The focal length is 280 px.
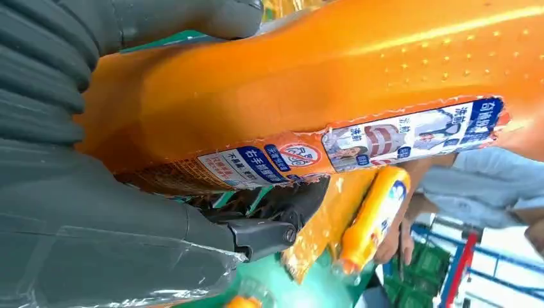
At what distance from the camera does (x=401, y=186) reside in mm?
598

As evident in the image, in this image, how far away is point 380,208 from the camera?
1.854ft

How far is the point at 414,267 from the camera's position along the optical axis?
7.130 feet

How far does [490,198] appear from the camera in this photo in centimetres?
77.1

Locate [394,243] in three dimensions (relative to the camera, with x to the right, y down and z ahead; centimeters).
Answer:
(29.8, 21.3, 67.0)

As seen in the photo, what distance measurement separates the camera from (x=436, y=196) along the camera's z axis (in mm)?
852

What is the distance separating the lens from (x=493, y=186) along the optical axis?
0.750m

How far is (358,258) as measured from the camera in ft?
1.741

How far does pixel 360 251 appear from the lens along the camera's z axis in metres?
0.532

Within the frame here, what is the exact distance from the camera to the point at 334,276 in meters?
0.600
